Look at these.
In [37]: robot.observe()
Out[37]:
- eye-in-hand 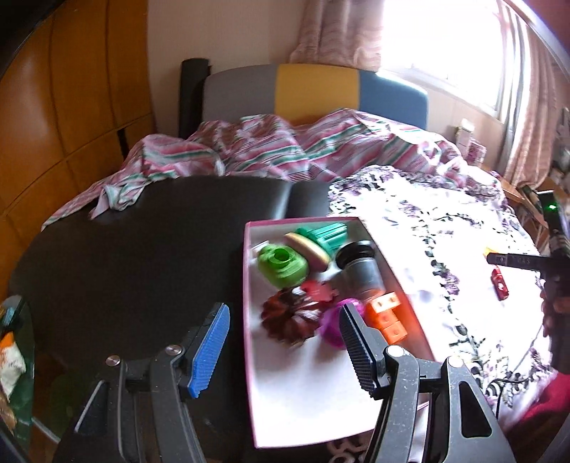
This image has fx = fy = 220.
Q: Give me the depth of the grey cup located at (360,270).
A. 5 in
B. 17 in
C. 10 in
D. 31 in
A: C.
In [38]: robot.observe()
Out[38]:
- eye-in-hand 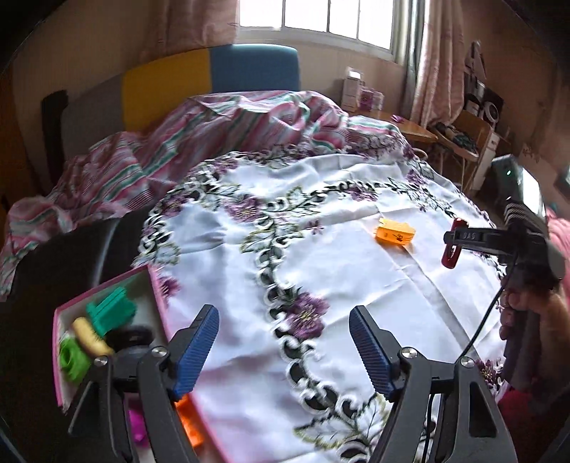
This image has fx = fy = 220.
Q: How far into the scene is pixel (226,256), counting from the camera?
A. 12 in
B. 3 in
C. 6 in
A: A.
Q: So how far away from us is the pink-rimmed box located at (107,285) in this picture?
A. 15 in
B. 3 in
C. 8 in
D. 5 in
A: C.
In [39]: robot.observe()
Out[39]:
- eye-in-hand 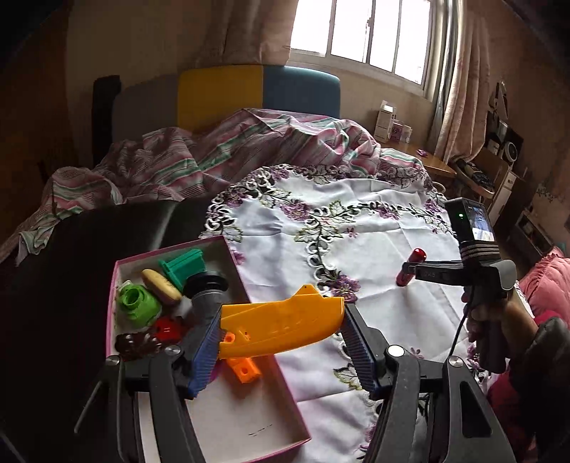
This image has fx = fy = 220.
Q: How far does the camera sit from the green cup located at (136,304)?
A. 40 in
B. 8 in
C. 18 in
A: B.
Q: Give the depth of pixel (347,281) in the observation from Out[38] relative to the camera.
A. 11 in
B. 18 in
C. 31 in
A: A.
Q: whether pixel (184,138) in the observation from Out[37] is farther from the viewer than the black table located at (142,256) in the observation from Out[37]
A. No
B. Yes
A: B.
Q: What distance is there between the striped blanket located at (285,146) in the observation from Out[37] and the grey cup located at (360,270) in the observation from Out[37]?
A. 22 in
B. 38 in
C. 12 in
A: A.
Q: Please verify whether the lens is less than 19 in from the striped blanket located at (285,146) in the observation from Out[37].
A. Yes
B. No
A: B.
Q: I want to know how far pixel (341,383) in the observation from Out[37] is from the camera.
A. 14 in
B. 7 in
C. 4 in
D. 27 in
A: B.
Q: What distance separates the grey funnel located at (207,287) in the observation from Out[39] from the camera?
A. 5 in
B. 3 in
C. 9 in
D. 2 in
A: C.
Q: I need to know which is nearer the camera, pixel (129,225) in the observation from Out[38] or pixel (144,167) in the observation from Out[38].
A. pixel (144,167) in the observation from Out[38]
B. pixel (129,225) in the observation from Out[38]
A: B.
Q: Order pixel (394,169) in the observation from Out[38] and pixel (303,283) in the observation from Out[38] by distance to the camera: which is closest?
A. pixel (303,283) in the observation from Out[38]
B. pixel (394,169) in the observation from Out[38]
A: A.
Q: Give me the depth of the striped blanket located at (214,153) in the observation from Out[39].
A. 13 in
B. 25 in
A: B.
